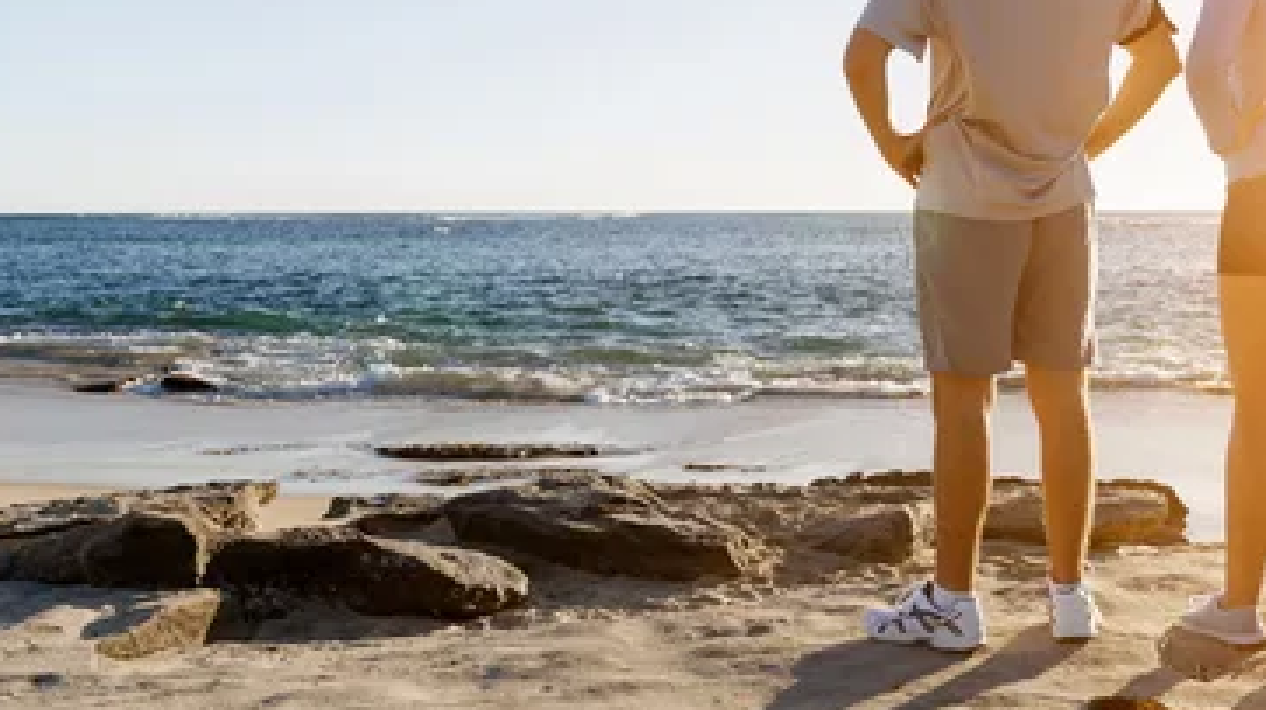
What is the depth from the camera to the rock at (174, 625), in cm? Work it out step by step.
Edges: (100, 653), (233, 600)
True size across the line of sight ≈ 40.6 cm
Size in pixels = √((233 − 100)² + (653 − 600)²) = 143 px
Focal length ≈ 1490 px
Depth = focal length × true size / size in pixels = 1490 × 40.6 / 143 = 423.0 cm
